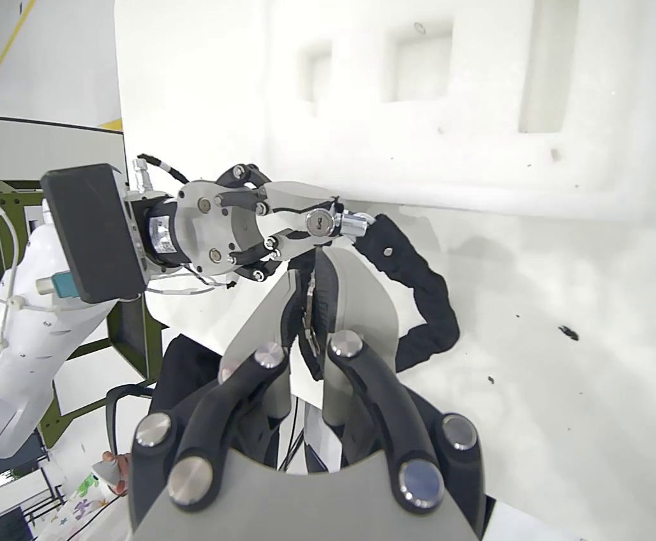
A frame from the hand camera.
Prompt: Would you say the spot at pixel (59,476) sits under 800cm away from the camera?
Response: Yes

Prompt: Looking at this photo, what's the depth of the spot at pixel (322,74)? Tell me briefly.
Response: I'd say 27.8cm.

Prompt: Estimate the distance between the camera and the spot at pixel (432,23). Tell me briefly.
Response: I'd estimate 20.8cm.

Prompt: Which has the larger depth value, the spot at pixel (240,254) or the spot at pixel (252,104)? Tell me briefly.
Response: I'd go with the spot at pixel (252,104).

